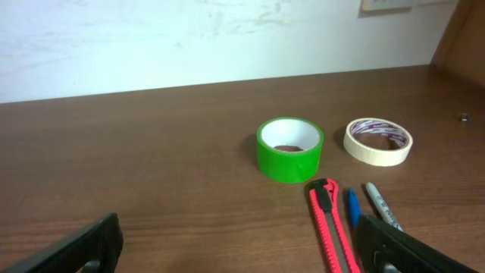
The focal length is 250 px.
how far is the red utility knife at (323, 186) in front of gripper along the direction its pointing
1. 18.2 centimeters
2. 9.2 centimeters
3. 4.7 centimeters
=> 1
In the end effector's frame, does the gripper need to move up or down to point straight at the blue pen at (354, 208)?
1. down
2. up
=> 1
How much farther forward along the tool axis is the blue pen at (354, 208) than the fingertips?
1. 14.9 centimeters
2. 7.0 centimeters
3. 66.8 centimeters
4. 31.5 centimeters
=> 1
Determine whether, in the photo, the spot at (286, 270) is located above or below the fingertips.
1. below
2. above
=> 1
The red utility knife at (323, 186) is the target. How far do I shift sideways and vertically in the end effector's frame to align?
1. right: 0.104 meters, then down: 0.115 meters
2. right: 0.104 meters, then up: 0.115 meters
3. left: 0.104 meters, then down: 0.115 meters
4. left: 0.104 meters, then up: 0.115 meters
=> 1
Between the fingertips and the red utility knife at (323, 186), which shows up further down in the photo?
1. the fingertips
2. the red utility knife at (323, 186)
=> 1
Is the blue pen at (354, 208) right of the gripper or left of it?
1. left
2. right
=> 2
